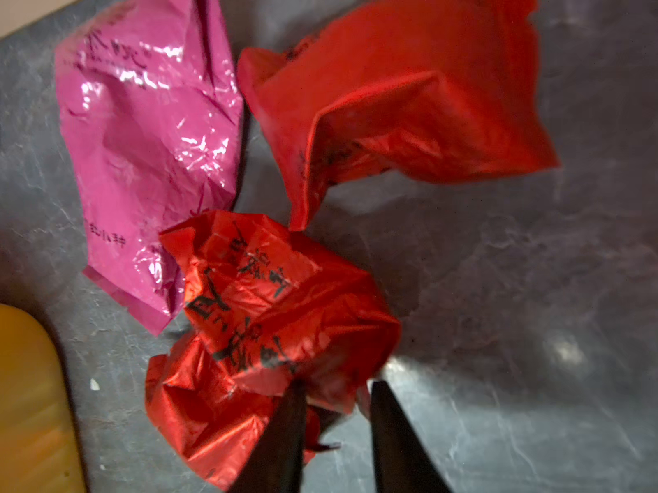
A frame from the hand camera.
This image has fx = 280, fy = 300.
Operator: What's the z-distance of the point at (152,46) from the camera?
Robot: 3.5 inches
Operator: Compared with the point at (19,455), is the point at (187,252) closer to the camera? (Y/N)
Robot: Y
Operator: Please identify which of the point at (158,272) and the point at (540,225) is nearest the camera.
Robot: the point at (540,225)
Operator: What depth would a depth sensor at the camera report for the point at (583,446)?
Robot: 3.6 inches
